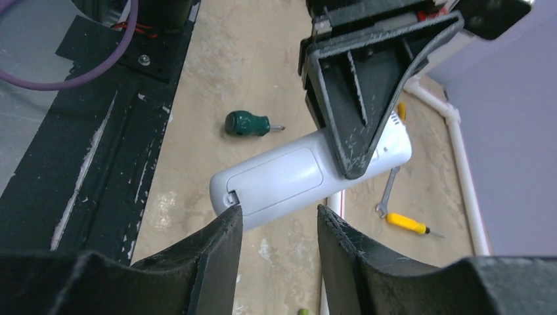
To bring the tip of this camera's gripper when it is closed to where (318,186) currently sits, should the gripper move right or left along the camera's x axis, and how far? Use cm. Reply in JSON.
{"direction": "right", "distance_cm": 2.4}

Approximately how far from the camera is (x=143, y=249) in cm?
27.5

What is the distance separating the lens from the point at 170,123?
1.119 ft

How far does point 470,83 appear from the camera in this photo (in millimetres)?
793

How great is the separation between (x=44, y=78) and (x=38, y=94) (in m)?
0.021

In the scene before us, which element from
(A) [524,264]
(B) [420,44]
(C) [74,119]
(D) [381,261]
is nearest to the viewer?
(A) [524,264]

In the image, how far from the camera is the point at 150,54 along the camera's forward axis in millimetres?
359

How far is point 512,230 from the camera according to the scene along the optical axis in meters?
0.618

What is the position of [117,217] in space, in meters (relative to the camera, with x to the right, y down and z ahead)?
(-0.161, 0.055, 0.275)

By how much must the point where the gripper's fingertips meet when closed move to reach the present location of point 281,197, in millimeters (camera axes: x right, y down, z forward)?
(0, -3, 36)

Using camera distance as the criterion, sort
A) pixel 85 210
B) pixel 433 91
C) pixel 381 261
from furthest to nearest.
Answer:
pixel 433 91
pixel 85 210
pixel 381 261

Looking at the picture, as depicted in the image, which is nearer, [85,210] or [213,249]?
[213,249]

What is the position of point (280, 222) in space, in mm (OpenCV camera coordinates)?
(-4, 78, 368)

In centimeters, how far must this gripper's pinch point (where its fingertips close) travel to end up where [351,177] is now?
5.7

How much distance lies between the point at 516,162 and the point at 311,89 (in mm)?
669

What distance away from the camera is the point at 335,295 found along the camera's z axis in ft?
0.290

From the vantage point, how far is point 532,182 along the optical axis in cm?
61.0

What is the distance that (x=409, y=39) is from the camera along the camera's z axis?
0.182 metres

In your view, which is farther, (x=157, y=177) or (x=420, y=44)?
(x=157, y=177)

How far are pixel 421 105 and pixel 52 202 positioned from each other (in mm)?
742

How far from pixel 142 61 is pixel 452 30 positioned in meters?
0.328

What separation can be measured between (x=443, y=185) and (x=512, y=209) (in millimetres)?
170

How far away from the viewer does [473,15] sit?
0.202 meters

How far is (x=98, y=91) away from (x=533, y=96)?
0.856 metres

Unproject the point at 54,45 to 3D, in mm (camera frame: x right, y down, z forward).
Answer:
(-249, -126, 306)

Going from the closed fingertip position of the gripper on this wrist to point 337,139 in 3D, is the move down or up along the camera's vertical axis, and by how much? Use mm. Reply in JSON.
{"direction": "up", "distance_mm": 40}

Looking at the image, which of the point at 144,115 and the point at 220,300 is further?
the point at 144,115
